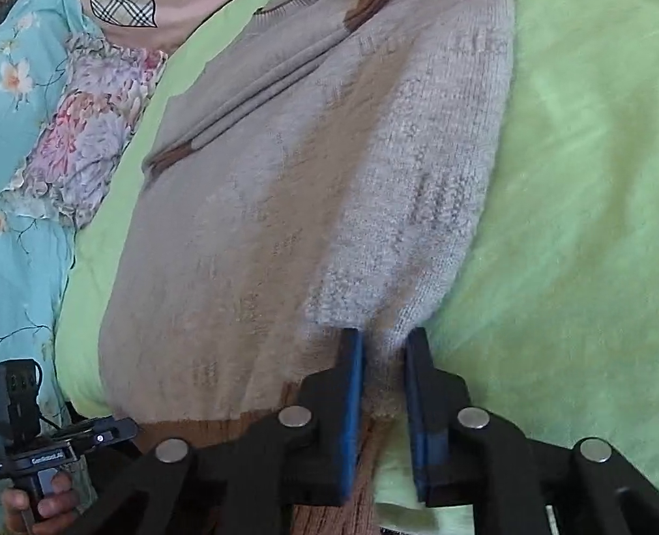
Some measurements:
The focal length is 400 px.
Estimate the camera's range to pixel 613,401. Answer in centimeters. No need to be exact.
Pixel 613,401 sits about 7 cm away.
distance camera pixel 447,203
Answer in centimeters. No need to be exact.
Its depth is about 12 cm.
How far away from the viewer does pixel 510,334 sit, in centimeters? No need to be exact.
Roughly 10 cm from the viewpoint.
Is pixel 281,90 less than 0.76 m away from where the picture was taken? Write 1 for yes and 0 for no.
1
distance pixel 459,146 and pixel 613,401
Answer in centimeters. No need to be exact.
I'd say 9 cm.
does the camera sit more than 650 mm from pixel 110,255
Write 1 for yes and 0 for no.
0
